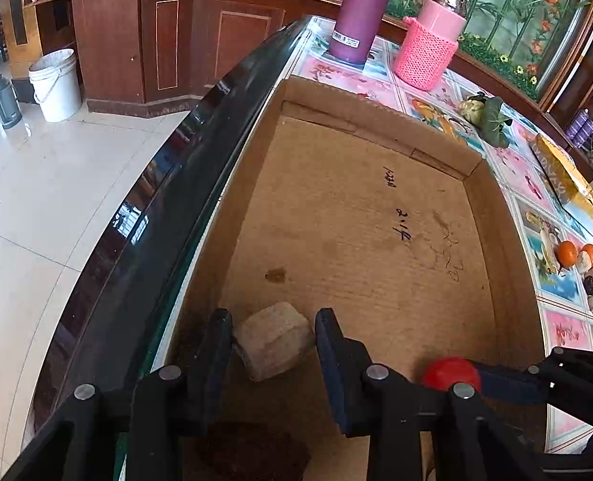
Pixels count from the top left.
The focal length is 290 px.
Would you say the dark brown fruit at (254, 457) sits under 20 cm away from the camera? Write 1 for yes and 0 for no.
1

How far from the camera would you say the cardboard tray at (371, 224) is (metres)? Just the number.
0.191

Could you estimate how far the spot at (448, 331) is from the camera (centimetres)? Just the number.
16.0

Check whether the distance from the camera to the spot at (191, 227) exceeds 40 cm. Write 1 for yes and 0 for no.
0

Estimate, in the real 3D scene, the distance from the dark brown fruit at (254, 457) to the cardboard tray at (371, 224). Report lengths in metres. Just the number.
0.153

